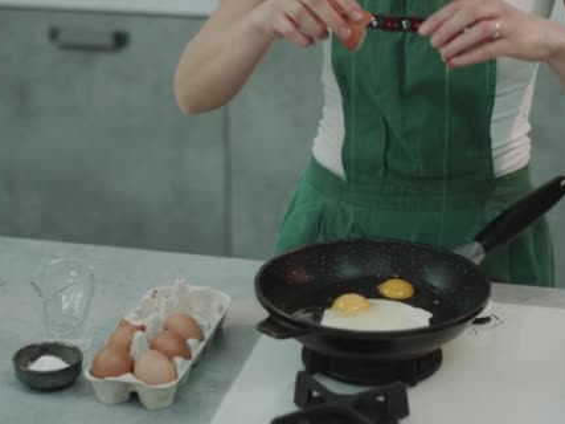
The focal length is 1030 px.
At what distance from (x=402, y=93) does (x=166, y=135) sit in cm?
135

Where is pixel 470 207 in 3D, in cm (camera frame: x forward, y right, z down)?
(150, 28, -1)

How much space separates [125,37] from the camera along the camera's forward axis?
2674 millimetres

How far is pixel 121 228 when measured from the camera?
2.88m

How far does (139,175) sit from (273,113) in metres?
0.43

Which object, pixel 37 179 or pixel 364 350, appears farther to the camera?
pixel 37 179

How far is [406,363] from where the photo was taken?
1.10 metres

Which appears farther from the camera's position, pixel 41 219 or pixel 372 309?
pixel 41 219

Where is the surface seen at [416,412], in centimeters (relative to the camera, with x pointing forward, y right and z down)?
(106, 14, 21)

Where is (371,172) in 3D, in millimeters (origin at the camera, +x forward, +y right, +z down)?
(1517, 131, -58)

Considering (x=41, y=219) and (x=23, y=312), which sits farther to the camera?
(x=41, y=219)

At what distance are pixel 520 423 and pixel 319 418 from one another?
214 mm

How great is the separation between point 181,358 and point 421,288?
32cm

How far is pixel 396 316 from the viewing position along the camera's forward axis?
115cm

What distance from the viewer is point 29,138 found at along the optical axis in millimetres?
2862

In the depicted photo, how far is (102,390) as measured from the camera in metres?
1.08

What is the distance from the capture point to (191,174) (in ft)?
9.06

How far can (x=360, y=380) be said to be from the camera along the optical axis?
3.63 feet

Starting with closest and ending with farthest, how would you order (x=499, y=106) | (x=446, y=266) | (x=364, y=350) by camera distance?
(x=364, y=350) → (x=446, y=266) → (x=499, y=106)

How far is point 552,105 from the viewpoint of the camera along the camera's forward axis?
8.03 feet

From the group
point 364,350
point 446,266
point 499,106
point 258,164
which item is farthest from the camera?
point 258,164

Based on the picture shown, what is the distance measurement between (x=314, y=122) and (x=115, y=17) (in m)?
0.58

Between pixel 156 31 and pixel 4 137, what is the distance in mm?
570
